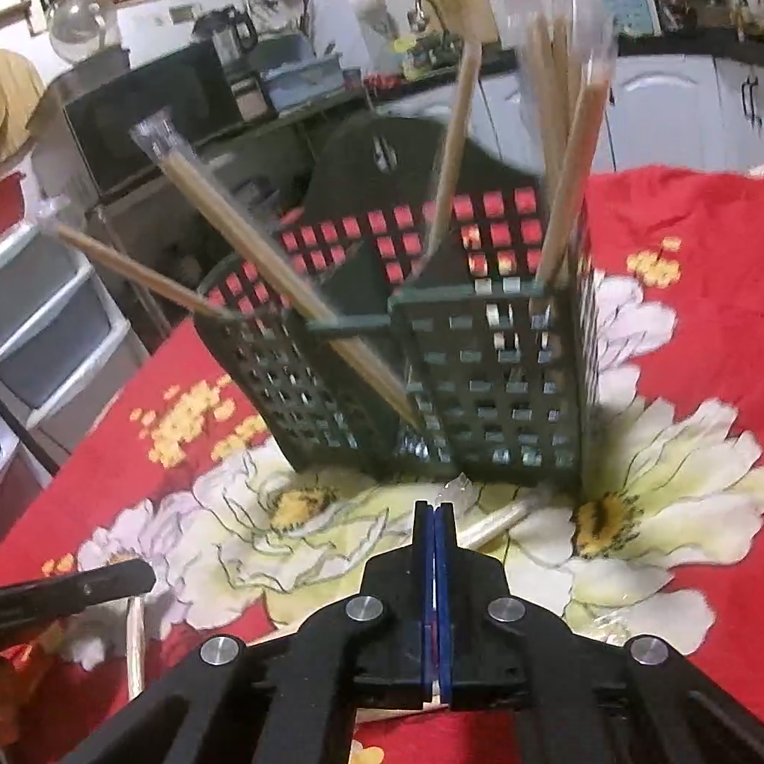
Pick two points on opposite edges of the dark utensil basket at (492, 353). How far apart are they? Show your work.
Real size: about 13.6 cm
Edge pixels: (386, 477), (407, 203)
Size in pixels = sqrt((407 - 386)^2 + (477 - 203)^2) = 275 px
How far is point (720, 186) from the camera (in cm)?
36.2
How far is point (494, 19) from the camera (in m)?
1.50
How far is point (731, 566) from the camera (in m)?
0.14
